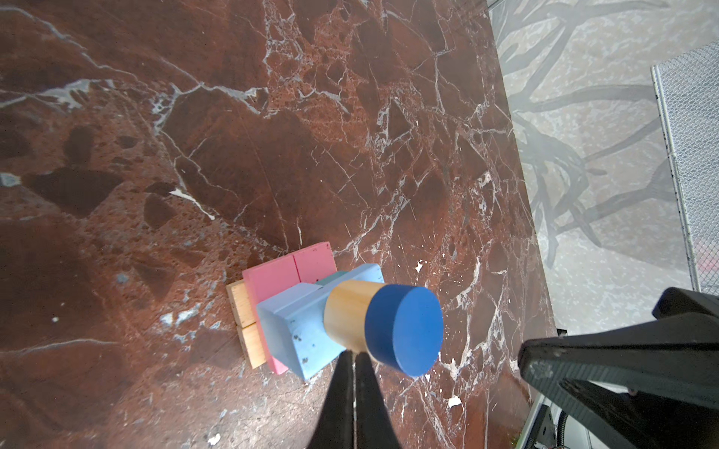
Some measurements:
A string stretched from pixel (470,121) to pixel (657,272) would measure 44.9 cm.
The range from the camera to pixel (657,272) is 46.9 cm.
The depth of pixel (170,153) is 15.1 cm.
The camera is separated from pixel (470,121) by 41.0 cm.
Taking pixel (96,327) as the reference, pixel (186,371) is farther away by 2.0 cm.
